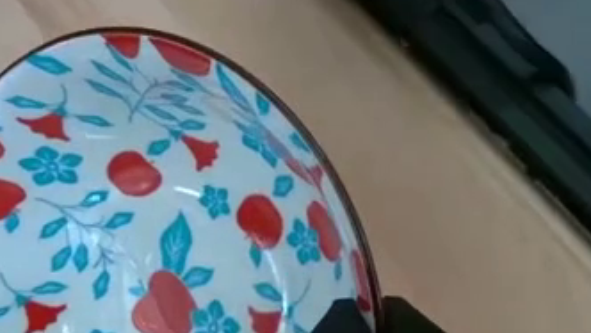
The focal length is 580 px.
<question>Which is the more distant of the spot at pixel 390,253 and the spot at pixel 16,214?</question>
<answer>the spot at pixel 390,253</answer>
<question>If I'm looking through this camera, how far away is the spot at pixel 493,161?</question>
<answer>185 millimeters</answer>
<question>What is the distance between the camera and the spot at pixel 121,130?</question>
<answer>138 millimeters</answer>
